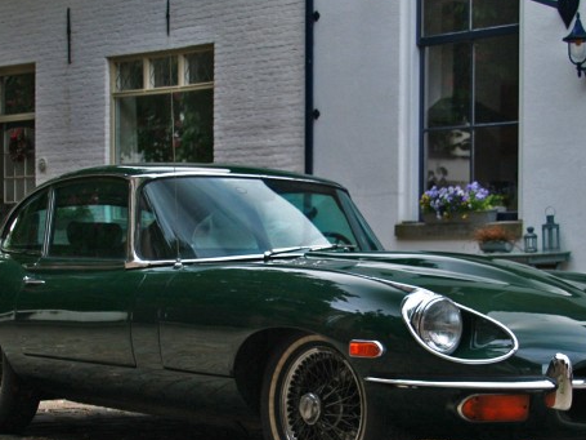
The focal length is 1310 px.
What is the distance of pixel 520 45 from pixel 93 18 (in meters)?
6.60

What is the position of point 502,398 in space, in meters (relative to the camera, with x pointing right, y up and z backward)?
(0.74, -0.63, -4.59)

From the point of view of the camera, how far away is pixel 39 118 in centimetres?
1729

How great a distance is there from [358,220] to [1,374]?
6.74 ft

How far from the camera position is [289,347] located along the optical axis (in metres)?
5.18

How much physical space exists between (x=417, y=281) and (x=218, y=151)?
10046 millimetres

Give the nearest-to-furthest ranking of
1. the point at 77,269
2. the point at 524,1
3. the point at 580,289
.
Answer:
the point at 580,289, the point at 77,269, the point at 524,1

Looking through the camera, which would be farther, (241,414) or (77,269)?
(77,269)

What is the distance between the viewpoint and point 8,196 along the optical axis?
17.9m

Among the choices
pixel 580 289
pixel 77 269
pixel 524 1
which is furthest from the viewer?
pixel 524 1

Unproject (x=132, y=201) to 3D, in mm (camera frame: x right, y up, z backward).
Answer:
(-762, 85, -6245)

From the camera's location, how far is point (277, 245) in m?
5.99

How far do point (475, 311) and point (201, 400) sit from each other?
4.60ft

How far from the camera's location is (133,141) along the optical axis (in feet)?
53.7

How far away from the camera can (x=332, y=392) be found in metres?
5.04

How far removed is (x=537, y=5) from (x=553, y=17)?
0.21 meters

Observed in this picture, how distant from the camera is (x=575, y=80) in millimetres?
11404

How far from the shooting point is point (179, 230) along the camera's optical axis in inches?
239

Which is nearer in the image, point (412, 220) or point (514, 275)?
point (514, 275)

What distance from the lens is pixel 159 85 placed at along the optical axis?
16.0 metres

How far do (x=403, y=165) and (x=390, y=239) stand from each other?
732mm

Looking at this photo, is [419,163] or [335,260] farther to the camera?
[419,163]

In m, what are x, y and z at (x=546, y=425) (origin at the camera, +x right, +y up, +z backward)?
(0.90, -0.73, -4.62)
